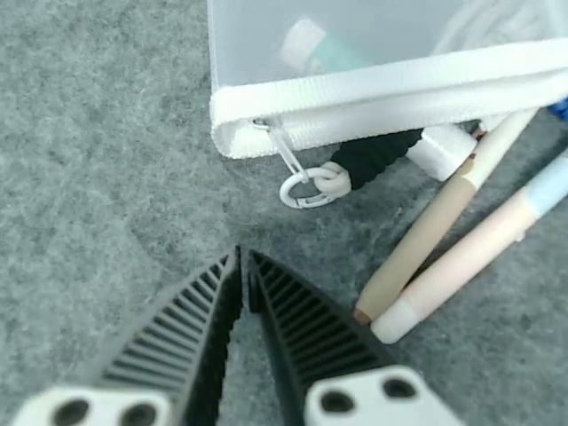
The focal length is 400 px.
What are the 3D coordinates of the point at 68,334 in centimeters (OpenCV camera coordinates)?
(-8.4, 4.4, 15.6)

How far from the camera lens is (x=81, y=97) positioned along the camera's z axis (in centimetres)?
17.6

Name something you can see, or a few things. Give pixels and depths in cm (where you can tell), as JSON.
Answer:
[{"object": "black cord", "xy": [377, 155]}, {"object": "small white block", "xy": [442, 149], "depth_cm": 14.6}]

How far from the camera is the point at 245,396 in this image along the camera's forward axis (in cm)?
14.8

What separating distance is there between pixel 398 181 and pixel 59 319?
0.143m

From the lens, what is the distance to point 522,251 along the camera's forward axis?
152 mm

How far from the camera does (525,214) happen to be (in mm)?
143

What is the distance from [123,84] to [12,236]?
3.08 inches

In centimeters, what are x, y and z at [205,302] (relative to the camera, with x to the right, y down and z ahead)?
(-2.1, 2.2, 10.8)

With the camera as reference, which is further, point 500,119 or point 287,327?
point 500,119

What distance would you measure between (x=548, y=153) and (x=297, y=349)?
0.444 ft

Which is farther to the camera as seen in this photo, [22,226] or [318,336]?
[22,226]

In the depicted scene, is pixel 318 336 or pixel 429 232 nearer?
pixel 318 336

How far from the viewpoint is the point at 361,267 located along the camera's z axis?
154mm

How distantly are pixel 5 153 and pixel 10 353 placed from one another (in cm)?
8.3

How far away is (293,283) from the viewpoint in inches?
4.61

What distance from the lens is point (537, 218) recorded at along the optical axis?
0.145m

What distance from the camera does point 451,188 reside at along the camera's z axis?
149mm
